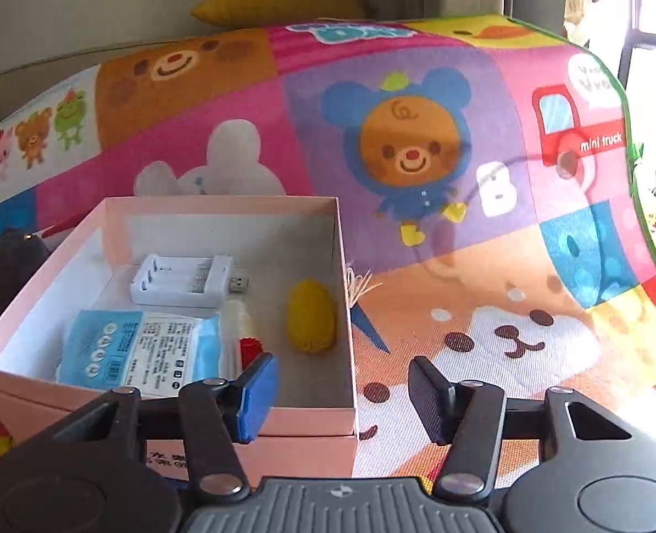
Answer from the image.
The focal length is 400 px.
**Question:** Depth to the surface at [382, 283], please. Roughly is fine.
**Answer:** 34 cm

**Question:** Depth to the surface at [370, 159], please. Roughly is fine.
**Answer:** 34 cm

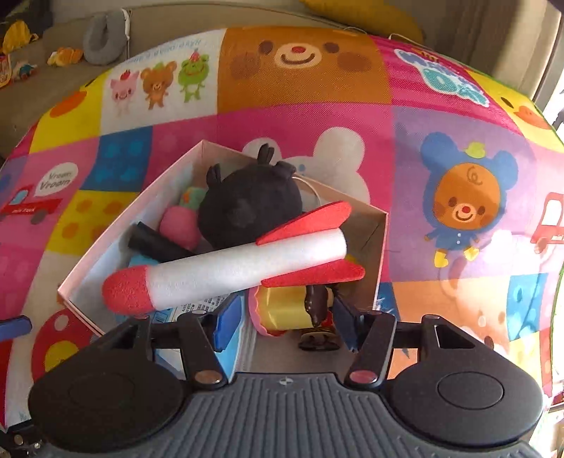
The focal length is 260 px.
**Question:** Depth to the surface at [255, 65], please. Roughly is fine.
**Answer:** 25 cm

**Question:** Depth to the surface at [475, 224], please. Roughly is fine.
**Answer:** 24 cm

